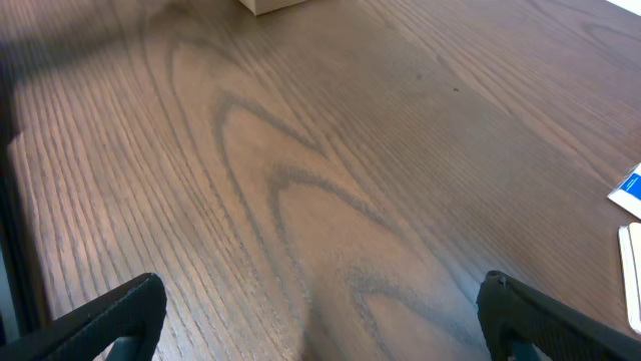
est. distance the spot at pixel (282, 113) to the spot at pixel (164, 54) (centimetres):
14
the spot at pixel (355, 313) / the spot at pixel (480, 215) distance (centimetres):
12
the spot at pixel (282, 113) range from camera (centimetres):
29
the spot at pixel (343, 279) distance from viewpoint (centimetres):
21
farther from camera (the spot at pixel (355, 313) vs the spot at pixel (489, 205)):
spot at pixel (489, 205)
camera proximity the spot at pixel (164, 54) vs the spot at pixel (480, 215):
spot at pixel (480, 215)
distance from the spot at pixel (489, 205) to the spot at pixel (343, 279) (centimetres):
13
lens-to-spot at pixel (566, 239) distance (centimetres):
24
